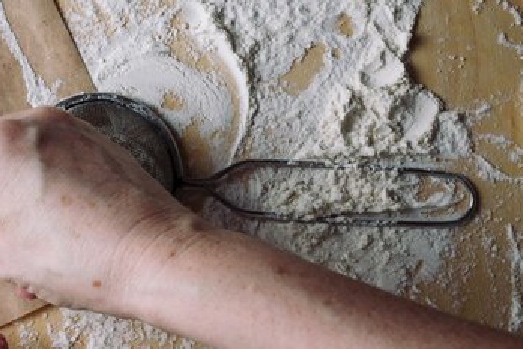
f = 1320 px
Question: At what distance from the camera does the sifter mesh screen appear?
A: 1028 millimeters B: 645 millimeters
Answer: B

Question: How much distance separates the camera from the spot at (505, 227)?
A: 916 millimeters B: 646 millimeters
Answer: B

Question: In terms of distance to the camera, which is greater: the spot at (36, 149) or the spot at (199, 176)?
A: the spot at (36, 149) B: the spot at (199, 176)
Answer: B

Question: Is the spot at (472, 3) less than 300 millimeters from the camera?
A: Yes B: No
Answer: B

Question: In three-dimensional space, how far apart are the sifter mesh screen @ (131, 136) and the spot at (199, 176)?
A: 39 millimeters B: 14 millimeters C: 23 millimeters
Answer: A

